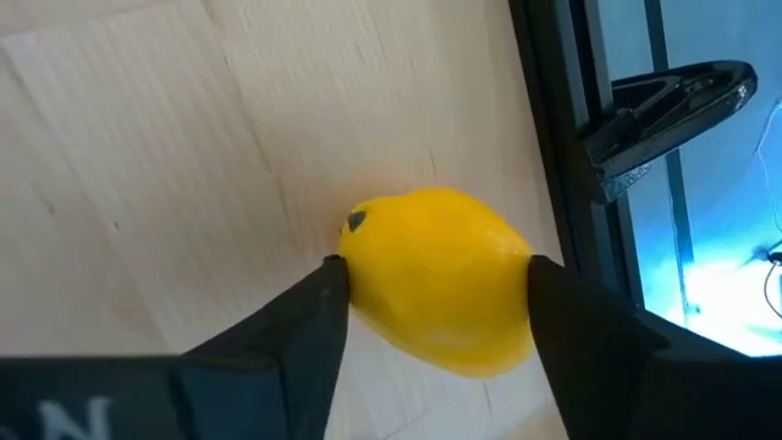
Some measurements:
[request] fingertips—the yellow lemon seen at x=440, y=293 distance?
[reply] 11 mm.
